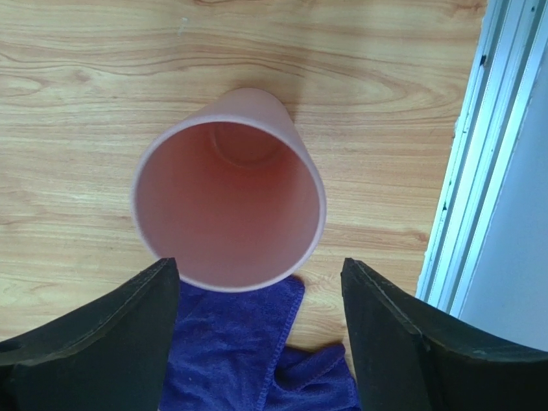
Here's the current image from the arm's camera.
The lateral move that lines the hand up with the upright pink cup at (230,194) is two centimetres left.
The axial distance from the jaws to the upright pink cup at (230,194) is ten centimetres.
